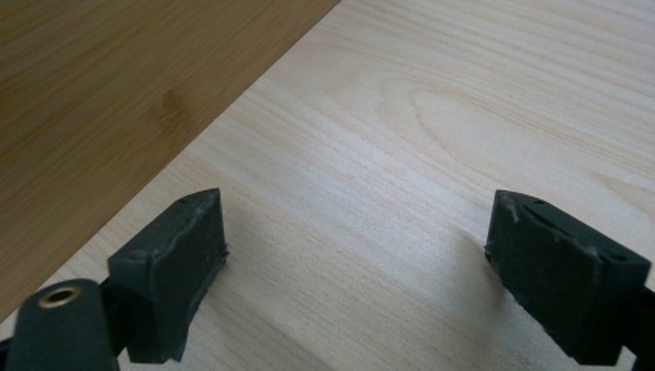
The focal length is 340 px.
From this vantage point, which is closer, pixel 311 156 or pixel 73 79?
pixel 73 79

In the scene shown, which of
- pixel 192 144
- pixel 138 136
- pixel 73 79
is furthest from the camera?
pixel 192 144

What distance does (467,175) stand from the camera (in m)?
0.116

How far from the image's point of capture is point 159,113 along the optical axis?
0.104 metres

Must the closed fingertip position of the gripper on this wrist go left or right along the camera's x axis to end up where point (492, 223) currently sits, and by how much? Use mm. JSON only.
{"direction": "right", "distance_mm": 34}

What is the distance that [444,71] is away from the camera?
140mm

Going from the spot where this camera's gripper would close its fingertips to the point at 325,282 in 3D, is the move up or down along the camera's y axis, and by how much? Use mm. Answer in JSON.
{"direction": "down", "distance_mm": 22}

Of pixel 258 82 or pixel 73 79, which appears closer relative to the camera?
pixel 73 79

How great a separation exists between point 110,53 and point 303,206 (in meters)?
0.067

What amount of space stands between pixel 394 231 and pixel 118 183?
0.087m

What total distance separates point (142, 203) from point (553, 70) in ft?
0.553

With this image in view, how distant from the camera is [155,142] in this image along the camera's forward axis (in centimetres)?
10.9

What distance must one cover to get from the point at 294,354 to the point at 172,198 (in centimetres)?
6.3

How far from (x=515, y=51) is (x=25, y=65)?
16.8cm

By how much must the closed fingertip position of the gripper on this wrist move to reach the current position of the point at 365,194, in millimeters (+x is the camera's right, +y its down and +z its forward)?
(4, -4, 0)

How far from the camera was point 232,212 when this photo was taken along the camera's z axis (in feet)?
0.358

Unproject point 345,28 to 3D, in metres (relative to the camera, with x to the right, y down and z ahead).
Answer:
(0.008, -0.072, 0.154)

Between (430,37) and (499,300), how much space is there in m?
0.114

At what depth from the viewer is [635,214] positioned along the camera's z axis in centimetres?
10.8

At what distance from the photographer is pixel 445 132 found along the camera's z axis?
0.125 metres

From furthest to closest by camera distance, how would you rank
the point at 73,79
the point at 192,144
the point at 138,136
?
the point at 192,144
the point at 138,136
the point at 73,79

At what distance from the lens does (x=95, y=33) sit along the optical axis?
7.7 cm

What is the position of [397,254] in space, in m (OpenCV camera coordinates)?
(0.022, 0.021, 0.102)

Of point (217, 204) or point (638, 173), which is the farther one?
point (638, 173)

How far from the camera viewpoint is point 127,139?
0.099m

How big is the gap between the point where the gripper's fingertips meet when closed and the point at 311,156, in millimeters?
23

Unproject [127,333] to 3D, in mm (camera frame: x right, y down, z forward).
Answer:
(-35, 26, 59)
